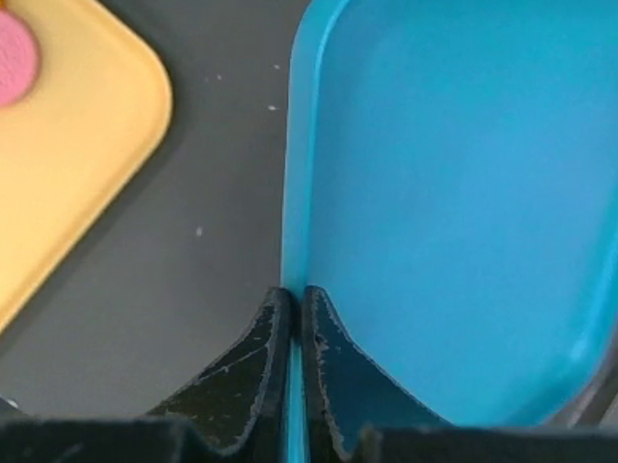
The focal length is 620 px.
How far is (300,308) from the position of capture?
13.3cm

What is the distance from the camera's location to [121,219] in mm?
304

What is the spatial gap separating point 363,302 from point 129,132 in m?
0.169

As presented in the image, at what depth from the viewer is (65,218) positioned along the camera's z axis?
0.295 m

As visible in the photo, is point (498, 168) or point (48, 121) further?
point (48, 121)

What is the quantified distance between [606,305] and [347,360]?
228mm

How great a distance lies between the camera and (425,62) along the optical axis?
159mm

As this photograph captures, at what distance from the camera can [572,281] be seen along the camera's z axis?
0.276m

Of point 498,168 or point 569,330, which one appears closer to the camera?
point 498,168

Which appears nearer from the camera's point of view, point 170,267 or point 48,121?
point 48,121

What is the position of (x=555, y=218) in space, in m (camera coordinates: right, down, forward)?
(0.096, -0.005, 0.242)

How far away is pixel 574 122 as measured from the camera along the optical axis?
0.220 m

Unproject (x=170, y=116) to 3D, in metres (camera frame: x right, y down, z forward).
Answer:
(-0.065, -0.054, 0.292)

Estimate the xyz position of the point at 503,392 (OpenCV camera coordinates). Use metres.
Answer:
(0.084, 0.069, 0.268)

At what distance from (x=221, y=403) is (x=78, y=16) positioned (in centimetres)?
25.6

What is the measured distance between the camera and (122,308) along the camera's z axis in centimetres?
30.9

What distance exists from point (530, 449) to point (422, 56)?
0.137m

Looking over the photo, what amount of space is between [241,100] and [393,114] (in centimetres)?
16.4

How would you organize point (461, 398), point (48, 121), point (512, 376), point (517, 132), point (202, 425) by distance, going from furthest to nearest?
point (48, 121), point (512, 376), point (461, 398), point (517, 132), point (202, 425)

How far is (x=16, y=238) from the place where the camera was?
11.48 inches

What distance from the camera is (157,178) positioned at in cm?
30.5

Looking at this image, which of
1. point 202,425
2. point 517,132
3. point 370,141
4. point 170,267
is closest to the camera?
point 202,425

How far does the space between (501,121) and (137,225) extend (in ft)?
0.612
